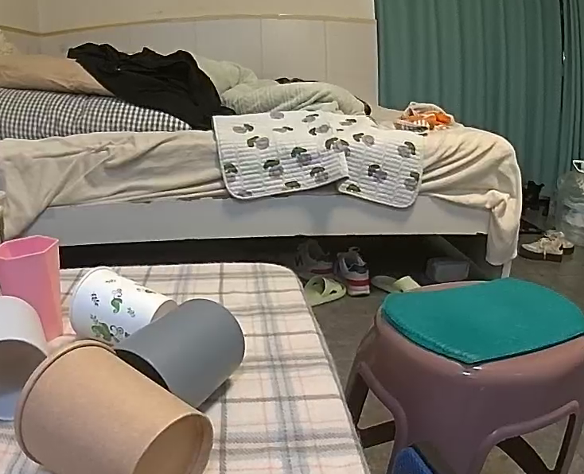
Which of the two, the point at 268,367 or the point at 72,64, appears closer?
the point at 268,367

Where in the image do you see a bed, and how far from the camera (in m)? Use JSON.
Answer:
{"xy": [230, 170], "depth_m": 1.498}

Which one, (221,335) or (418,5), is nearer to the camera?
(221,335)

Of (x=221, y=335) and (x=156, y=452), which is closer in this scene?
(x=156, y=452)

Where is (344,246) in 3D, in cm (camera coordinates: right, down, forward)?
(20.2, 3.2, 186.6)

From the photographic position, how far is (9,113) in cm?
154.0

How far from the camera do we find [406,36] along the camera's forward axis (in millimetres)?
2963

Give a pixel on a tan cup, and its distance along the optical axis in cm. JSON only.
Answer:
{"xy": [112, 440], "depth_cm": 21.2}

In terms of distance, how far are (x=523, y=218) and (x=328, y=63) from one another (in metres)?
1.525

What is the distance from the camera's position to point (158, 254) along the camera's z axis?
168.6cm

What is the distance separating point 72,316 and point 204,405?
0.154 m

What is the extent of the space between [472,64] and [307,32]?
45.36 inches

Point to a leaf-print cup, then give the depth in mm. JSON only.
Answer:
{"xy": [116, 304], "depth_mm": 395}

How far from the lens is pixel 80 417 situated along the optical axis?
0.222 meters

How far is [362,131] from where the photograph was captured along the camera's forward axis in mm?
1609

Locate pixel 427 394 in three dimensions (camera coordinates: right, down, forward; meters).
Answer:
(0.156, 0.167, 0.513)

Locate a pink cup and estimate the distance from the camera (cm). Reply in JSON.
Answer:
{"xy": [28, 273], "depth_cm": 39.3}

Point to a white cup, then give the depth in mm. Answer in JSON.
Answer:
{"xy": [3, 354], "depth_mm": 306}

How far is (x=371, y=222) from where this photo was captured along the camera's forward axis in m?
1.613

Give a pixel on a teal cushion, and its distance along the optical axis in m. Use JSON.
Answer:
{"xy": [477, 354], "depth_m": 0.514}

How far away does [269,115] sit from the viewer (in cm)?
163.7

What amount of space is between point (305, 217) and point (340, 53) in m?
1.745

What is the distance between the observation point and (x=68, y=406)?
226mm
